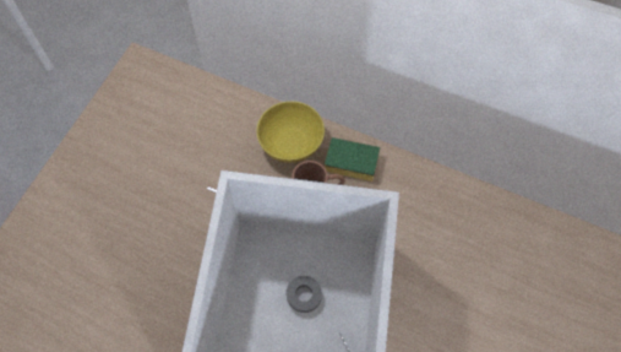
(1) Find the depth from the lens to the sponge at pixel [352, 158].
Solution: 127.3 cm
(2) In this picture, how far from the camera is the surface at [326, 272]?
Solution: 119.7 cm
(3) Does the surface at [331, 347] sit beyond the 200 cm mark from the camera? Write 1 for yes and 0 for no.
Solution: 0
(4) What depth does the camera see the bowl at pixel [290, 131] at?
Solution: 133.4 cm
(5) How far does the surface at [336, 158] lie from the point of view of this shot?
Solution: 127.3 cm
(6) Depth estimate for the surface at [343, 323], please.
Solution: 115.5 cm
